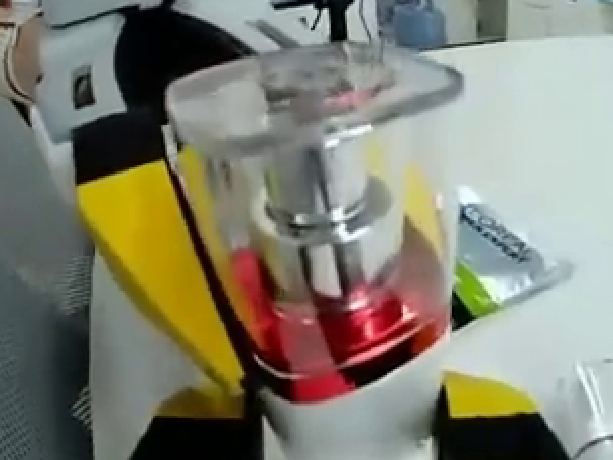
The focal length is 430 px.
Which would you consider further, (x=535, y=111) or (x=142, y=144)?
(x=535, y=111)

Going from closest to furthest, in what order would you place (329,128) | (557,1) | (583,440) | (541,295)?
(329,128) → (583,440) → (541,295) → (557,1)

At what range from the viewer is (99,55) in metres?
0.11

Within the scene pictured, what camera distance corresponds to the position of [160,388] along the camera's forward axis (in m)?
0.21

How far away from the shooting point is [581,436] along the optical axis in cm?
13.0

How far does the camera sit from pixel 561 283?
0.739 ft

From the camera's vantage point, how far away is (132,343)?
23.4cm

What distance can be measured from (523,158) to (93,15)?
0.36m

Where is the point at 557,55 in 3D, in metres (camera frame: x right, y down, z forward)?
(0.463, -0.319, 0.640)

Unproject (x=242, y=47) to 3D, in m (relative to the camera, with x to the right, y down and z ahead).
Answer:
(-0.021, -0.058, 0.126)

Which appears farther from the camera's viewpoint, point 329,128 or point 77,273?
point 77,273

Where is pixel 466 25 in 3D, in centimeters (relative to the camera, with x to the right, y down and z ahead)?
(142.4, -184.0, 331.3)

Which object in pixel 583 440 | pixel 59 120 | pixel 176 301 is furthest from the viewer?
pixel 583 440

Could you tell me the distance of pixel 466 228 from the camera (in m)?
0.28

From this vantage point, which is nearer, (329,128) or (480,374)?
(329,128)

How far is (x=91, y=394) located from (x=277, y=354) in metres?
0.19

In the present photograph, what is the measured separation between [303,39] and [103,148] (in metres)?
0.07

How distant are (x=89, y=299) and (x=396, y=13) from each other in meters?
3.80

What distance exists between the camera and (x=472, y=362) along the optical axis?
196mm

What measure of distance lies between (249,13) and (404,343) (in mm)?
121

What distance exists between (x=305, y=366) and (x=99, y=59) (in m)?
0.10

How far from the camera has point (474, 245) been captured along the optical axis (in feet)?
0.86

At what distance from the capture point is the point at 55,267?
303 mm
